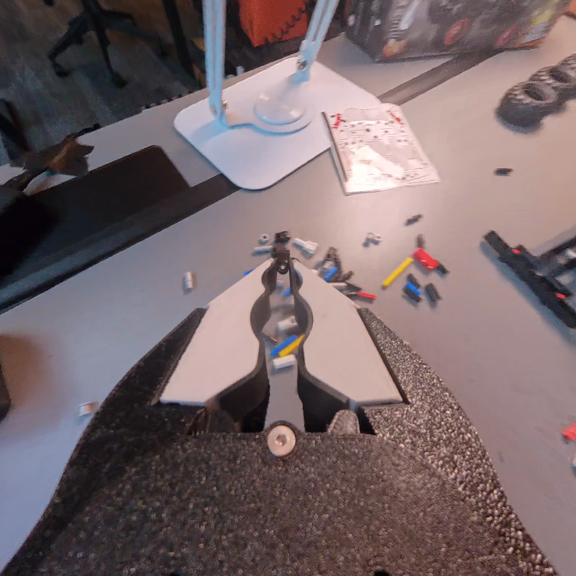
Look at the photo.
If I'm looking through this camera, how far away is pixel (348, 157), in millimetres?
273
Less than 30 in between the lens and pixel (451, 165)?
Yes
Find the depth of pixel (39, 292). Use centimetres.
21.2
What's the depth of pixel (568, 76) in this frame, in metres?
0.303
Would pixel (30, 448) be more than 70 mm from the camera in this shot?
Yes
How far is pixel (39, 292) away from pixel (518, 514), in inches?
15.7
